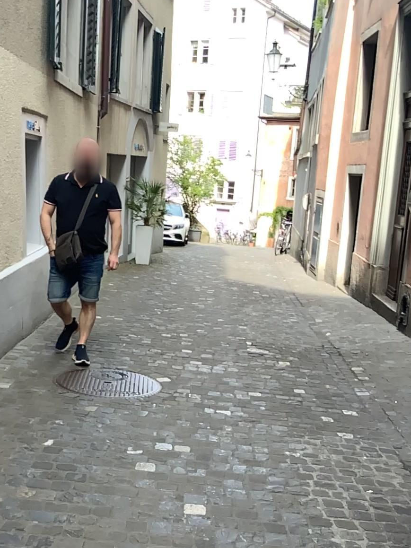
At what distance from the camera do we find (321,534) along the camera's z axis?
3082 millimetres

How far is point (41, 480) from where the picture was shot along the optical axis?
130 inches

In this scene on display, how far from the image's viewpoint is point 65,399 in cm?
453

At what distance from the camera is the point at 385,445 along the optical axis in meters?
4.27

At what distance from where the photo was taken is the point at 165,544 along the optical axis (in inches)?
112

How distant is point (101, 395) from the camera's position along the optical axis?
4.68 metres
